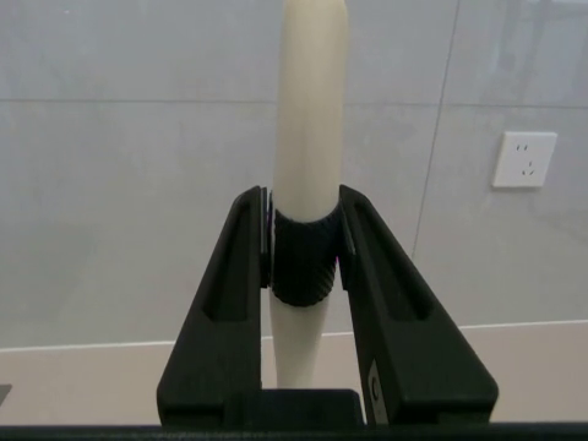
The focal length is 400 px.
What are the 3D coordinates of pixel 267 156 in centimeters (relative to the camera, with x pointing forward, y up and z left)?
(58.1, 9.2, 3.8)

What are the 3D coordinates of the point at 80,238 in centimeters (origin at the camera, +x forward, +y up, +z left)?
(58.5, -2.7, 31.8)

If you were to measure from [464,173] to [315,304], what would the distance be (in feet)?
1.901

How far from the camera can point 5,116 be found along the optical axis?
1.656 feet

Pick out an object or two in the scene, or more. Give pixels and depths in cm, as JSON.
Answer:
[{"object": "handle", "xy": [311, 110], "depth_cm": 9.4}]

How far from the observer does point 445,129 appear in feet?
1.947

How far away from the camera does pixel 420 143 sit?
59.7cm

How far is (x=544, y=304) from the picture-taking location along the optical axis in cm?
78.1

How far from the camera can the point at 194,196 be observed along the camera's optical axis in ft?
1.936

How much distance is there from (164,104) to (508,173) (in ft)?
1.700

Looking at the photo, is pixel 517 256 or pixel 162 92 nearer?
pixel 162 92

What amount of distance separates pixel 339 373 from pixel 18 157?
1.845 feet

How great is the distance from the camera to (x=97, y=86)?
510mm

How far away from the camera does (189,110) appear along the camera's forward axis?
54.1 cm

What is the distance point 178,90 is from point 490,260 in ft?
1.900

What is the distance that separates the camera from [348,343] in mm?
689
